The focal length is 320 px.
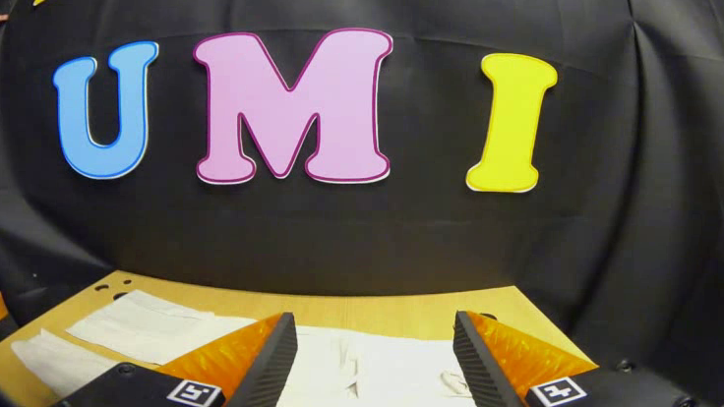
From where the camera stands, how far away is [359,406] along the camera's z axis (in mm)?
330

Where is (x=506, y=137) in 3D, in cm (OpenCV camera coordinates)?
(27.0, -13.7, 53.3)

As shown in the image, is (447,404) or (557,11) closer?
(447,404)

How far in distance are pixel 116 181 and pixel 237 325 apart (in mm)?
424

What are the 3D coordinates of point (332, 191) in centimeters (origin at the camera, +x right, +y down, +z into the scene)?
(-5.1, -2.4, 55.1)

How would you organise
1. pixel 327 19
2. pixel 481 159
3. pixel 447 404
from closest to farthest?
pixel 447 404
pixel 327 19
pixel 481 159

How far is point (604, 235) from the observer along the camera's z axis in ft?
2.050

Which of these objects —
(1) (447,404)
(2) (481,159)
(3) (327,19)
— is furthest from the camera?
(2) (481,159)

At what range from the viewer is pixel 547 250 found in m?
0.646

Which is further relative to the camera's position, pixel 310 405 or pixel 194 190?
pixel 194 190

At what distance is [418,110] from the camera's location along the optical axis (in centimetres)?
50.4

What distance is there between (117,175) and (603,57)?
3.665 ft

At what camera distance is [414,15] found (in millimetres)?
442

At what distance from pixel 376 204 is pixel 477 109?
269 millimetres

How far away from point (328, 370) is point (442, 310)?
0.297m

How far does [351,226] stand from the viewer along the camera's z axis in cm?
58.4

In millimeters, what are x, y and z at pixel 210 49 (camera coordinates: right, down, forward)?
(-270, -297, 442)

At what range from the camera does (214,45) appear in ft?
1.441

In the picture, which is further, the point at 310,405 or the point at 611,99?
the point at 611,99

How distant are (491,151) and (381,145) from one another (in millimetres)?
209

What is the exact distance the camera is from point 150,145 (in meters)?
0.506

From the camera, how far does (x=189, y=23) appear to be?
424 mm

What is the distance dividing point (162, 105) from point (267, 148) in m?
0.238
